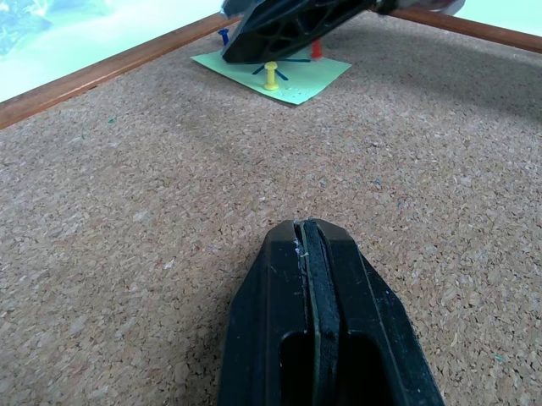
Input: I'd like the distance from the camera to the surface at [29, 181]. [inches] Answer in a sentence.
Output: The z-distance from the camera to the surface at [29, 181] is 5.0 in.
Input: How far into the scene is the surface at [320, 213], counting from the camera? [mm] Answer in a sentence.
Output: Along the camera's viewing axis, the surface at [320, 213] is 116 mm out.
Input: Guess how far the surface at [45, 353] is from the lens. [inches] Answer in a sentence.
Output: Along the camera's viewing axis, the surface at [45, 353] is 3.4 in out.
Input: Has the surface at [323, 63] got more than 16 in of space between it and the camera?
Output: No
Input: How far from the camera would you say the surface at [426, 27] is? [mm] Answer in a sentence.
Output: The camera sees the surface at [426, 27] at a depth of 217 mm.
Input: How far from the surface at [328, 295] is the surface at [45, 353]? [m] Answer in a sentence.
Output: The vector from the surface at [45, 353] to the surface at [328, 295] has a length of 0.076 m.
